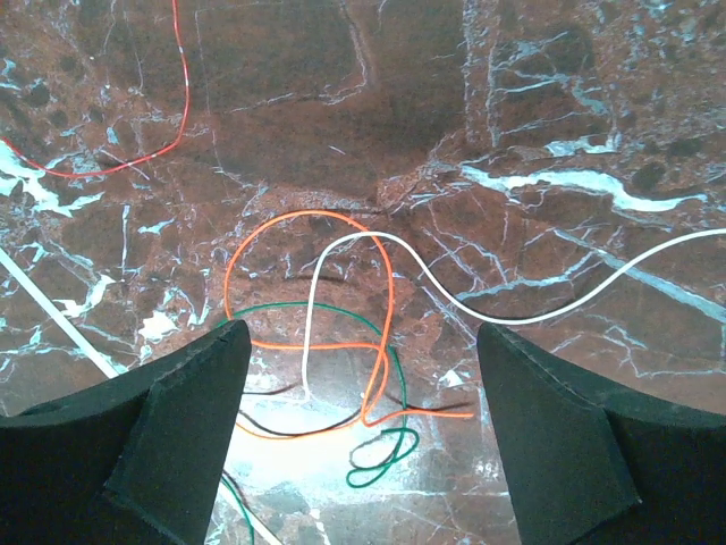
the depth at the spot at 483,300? Roughly 0.242m from the viewpoint.
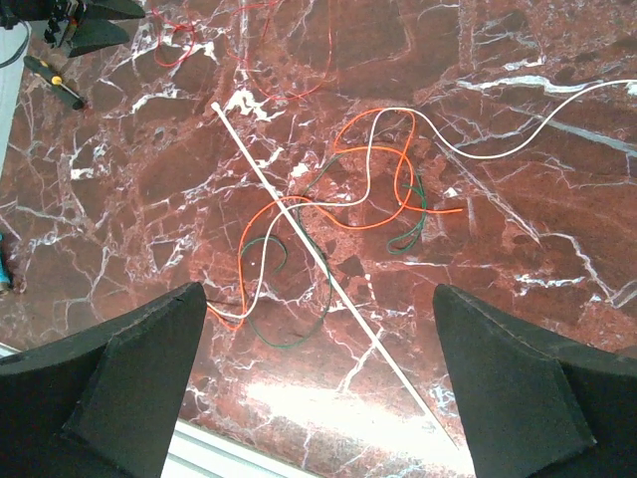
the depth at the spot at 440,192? Roughly 0.392m from the viewpoint.
